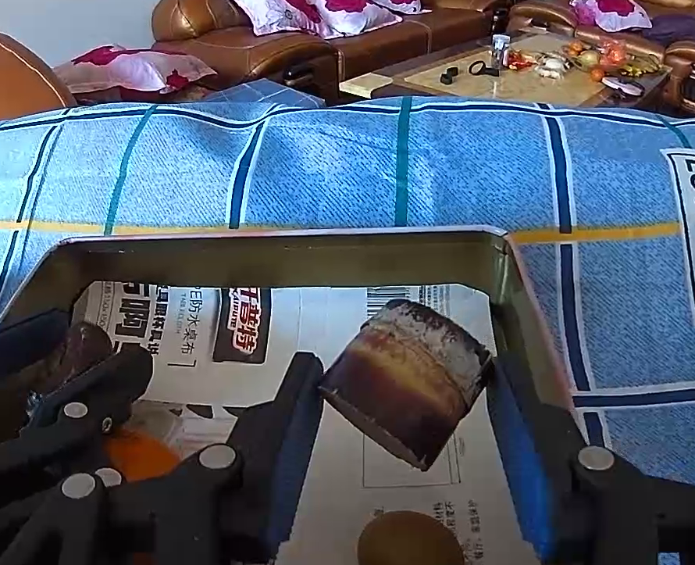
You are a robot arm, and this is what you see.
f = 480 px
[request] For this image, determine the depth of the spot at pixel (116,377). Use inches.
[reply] approx. 5.3 in
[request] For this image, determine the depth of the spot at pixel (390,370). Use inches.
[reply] approx. 3.9 in
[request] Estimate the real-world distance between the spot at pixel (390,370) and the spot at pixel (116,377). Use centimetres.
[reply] approx. 8.8 cm
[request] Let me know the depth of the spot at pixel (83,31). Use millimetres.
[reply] approx. 1832 mm
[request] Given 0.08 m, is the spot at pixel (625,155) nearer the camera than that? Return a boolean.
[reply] false
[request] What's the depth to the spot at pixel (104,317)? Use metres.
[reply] approx. 0.206 m
